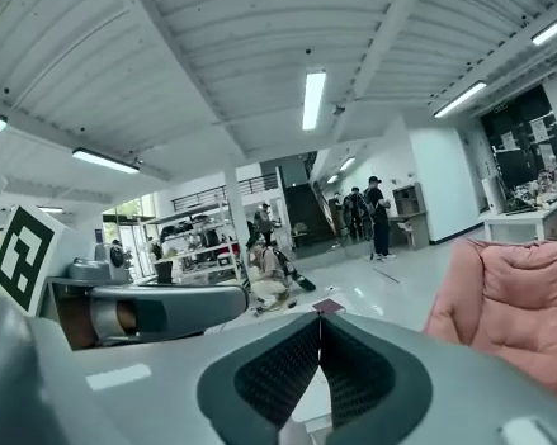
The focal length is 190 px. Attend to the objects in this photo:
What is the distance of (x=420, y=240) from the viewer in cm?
303.9

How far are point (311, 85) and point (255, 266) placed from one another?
244.0 centimetres

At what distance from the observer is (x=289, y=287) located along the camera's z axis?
9.900ft

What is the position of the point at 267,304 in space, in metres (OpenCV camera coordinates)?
(-0.190, 1.156, 2.636)

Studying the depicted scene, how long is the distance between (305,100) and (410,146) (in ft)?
7.96

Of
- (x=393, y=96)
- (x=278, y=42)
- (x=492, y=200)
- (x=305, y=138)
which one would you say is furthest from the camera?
(x=305, y=138)

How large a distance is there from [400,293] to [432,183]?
7.955ft

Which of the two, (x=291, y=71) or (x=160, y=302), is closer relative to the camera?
(x=160, y=302)

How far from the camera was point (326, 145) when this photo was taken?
388.2 cm

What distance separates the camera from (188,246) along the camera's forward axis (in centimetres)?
386.6

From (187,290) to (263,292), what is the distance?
2777mm

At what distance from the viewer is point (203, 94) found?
201.8cm

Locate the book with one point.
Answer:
(329, 307)

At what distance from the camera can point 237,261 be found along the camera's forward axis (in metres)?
3.72

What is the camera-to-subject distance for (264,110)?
2.66 m

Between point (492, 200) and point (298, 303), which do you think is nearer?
point (492, 200)

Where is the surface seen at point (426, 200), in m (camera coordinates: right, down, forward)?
(2.749, -0.406, 2.884)

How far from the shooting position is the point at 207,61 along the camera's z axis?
1.64 m
